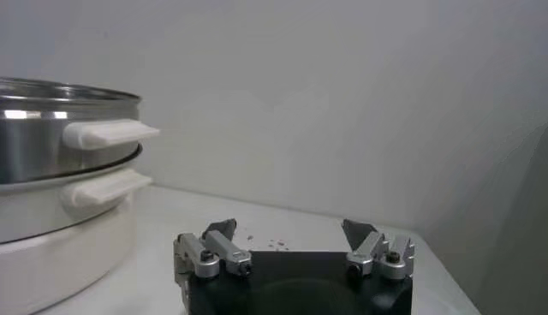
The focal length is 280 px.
Question: Checking: how far is the point at (x=148, y=165) from my camera right now in cm?
Answer: 64.8 cm

Question: In terms of distance to the camera, which is greater: the point at (x=228, y=129) or the point at (x=423, y=56)?
Answer: the point at (x=228, y=129)

Question: Which is farther from the spot the photo was taken from, the point at (x=174, y=193) or the point at (x=464, y=62)?
Answer: the point at (x=174, y=193)

